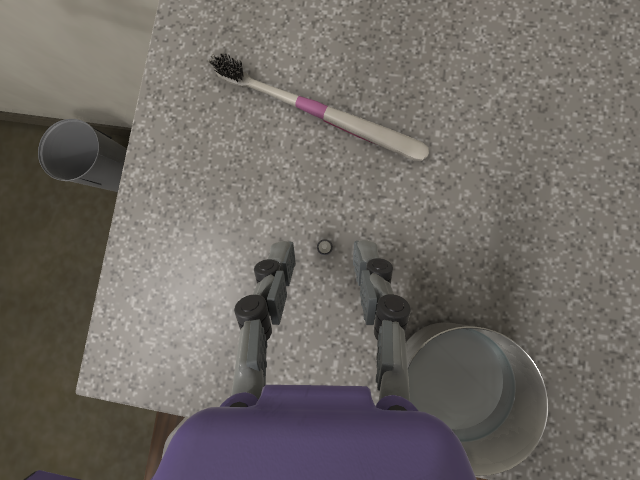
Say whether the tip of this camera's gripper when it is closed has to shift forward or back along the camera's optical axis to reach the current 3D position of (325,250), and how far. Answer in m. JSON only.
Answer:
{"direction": "forward", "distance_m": 0.036}

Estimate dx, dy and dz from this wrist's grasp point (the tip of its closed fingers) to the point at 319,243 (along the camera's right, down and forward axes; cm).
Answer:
(-0.2, -1.2, 3.9)

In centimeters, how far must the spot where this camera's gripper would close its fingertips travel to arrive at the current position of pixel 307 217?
5.9

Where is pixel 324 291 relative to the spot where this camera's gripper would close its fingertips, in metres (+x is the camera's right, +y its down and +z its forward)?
(0.001, 0.025, 0.044)

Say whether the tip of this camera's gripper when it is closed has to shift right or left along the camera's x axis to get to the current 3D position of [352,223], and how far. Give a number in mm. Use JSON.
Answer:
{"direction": "right", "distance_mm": 23}

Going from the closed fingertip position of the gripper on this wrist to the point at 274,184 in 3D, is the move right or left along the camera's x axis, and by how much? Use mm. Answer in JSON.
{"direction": "left", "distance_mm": 38}

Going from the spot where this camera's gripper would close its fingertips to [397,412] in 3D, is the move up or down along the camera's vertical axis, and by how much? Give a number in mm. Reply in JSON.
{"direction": "down", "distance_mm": 24}

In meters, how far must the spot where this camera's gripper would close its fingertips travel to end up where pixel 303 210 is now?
0.06

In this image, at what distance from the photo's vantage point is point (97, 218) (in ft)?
3.64

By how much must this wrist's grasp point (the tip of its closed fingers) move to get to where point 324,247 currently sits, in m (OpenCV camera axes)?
(0.001, -0.009, 0.030)

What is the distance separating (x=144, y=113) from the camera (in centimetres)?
19.1

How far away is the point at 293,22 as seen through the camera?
190 millimetres

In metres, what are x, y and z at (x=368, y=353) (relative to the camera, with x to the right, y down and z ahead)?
(0.036, 0.085, 0.169)

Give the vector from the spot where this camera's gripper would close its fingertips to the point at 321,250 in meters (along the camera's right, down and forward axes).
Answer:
(-0.001, -0.007, 0.036)

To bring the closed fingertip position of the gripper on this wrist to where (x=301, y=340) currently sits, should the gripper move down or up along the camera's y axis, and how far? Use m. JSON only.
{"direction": "down", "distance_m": 0.062}

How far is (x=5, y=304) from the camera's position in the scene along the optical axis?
110.4 centimetres

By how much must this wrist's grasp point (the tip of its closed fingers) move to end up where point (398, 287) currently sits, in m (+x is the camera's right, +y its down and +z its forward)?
(0.057, 0.021, 0.041)
